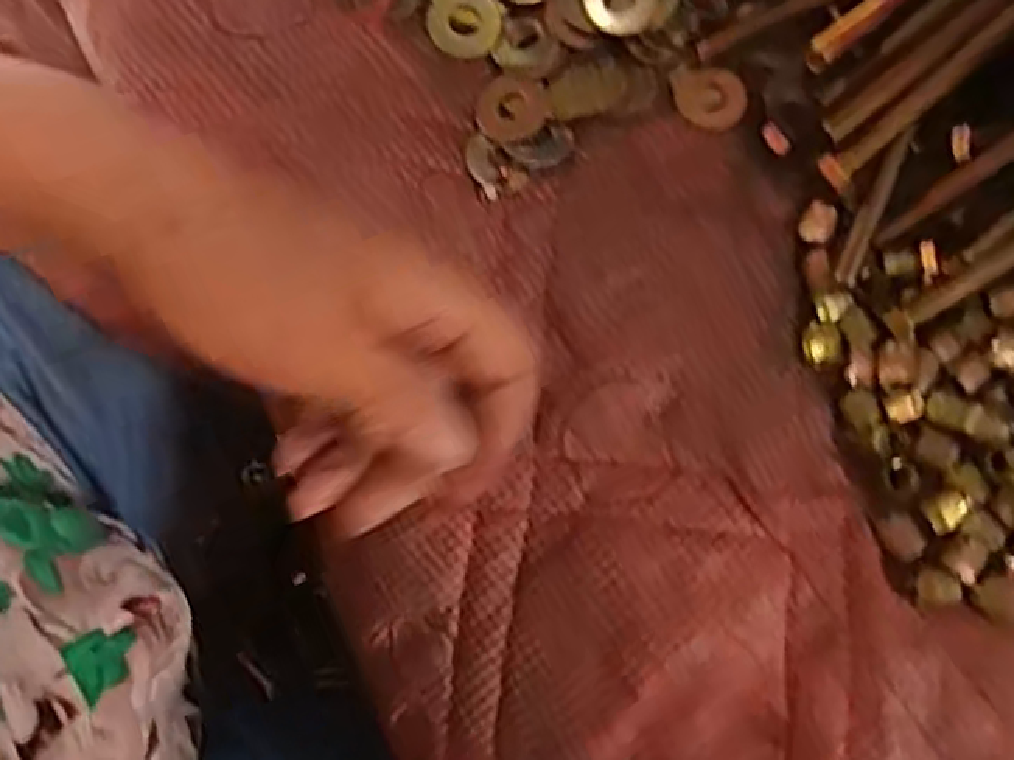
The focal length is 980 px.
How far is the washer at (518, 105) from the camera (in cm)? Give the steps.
Edges: (474, 110), (551, 110)
True size ≈ 2.6 cm
Size in pixels = 551 − 474 = 77 px
Distance from the camera = focal length × true size ÷ size in pixels = 980 × 2.6 ÷ 77 = 33.1 cm
